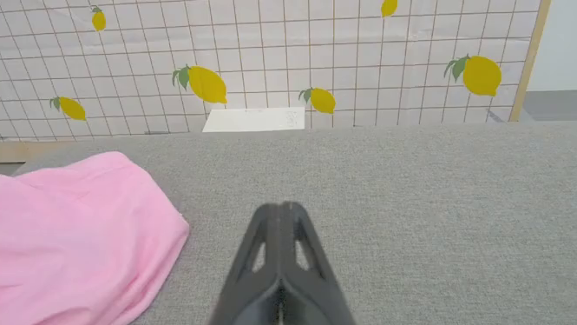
Where along the depth axis is point column 565, row 244, counting from the camera? Tell me briefly. 292 mm.
Where along the depth axis is point column 173, row 235, counting from the camera? Tell me briefly. 281 mm.
Where along the depth axis is point column 526, row 264, counting from the camera? Tell me briefly. 279 mm.
Where along the depth axis is point column 416, row 323, counting from the camera? Tell me briefly. 246 mm.
Where along the depth axis is point column 401, row 95, counting from the camera? Tell me briefly. 956 mm.
Where along the depth axis is point column 111, row 143, counting from the camera? Tell me briefly. 475 mm.
What's the camera depth reading for point column 452, row 282? Tell me briefly. The camera is 269 mm from point column 452, row 282.
